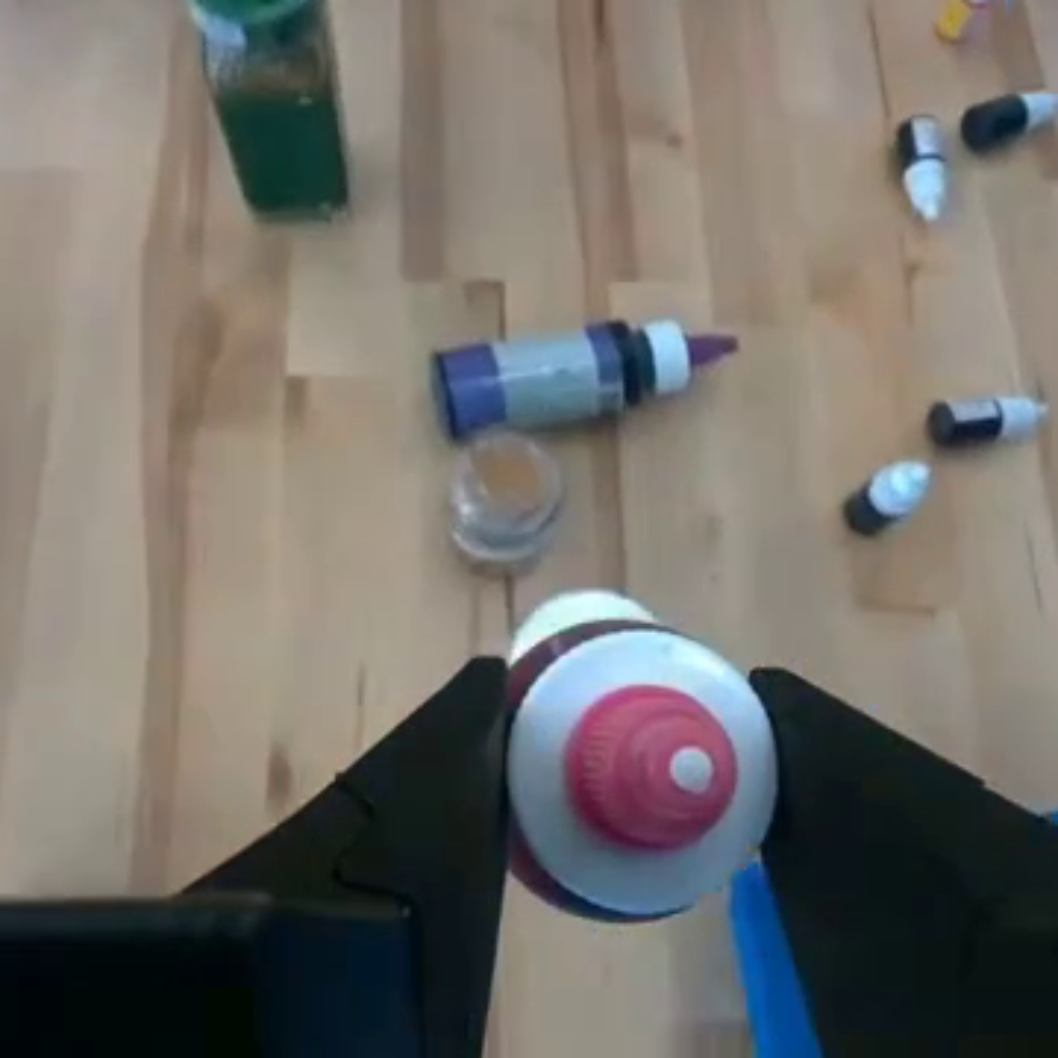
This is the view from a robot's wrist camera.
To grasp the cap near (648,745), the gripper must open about 0.016 m.
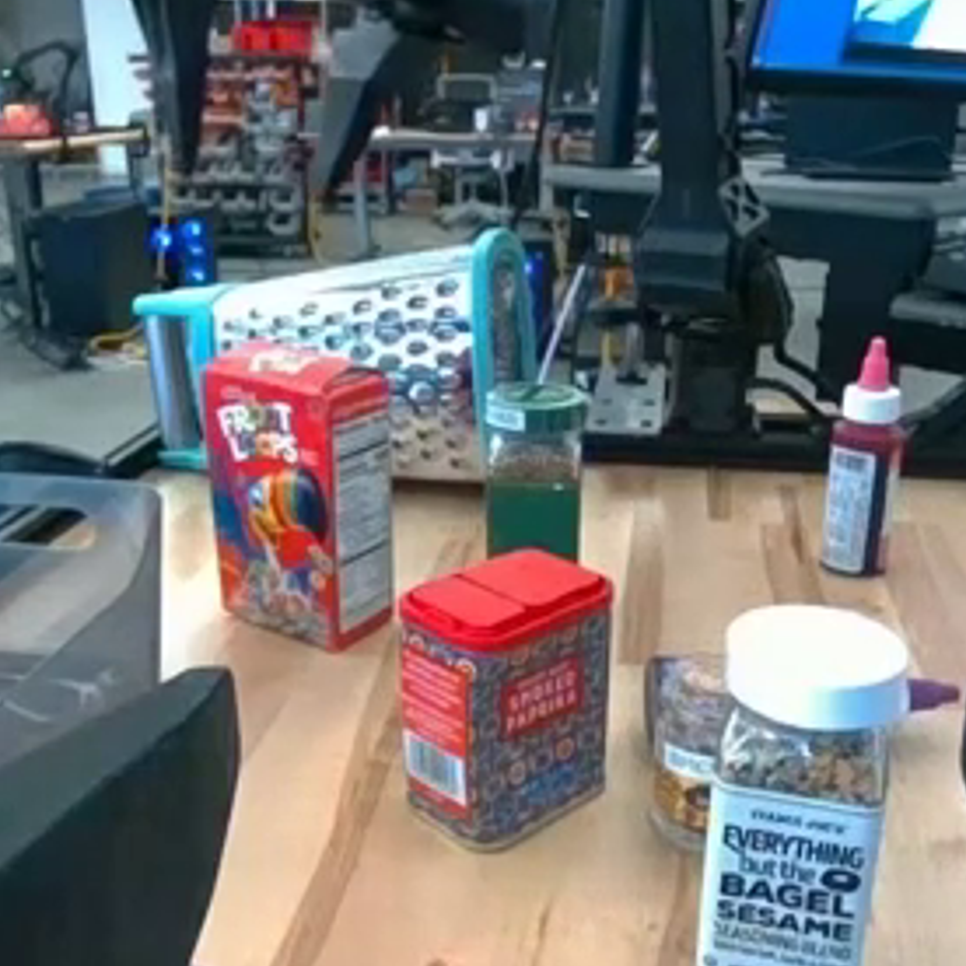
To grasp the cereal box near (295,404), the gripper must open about 0.085 m.
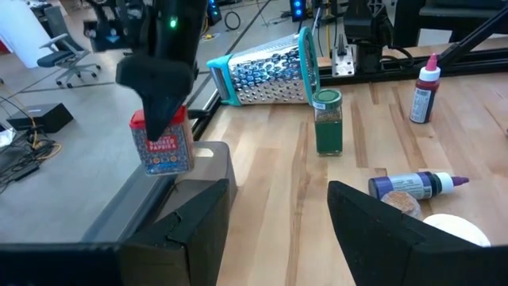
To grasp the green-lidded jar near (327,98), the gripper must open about 0.041 m.
